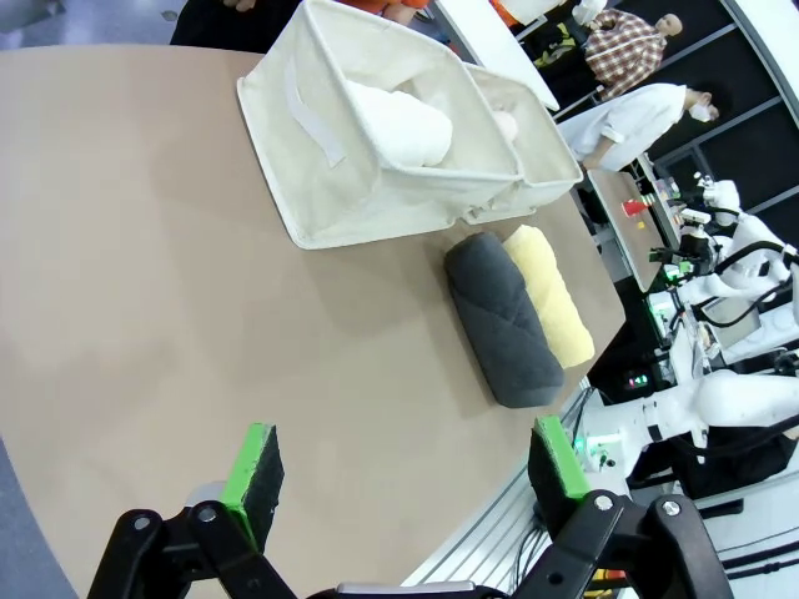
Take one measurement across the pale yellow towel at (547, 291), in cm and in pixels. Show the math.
True size ≈ 22.3 cm
Opposite edges: (519, 227), (580, 364)
Size in the image = √((580 − 519)² + (364 − 227)²) = 150 px
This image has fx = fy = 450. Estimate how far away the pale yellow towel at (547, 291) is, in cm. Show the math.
Distance from the camera = focal length × true size ÷ size in the image = 450 × 22.3 ÷ 150 = 66.9 cm
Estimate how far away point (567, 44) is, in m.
3.77
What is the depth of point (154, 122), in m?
0.35
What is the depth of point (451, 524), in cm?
43.0
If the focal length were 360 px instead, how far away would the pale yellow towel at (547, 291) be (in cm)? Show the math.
Distance from the camera = focal length × true size ÷ size in the image = 360 × 22.3 ÷ 150 = 53.5 cm
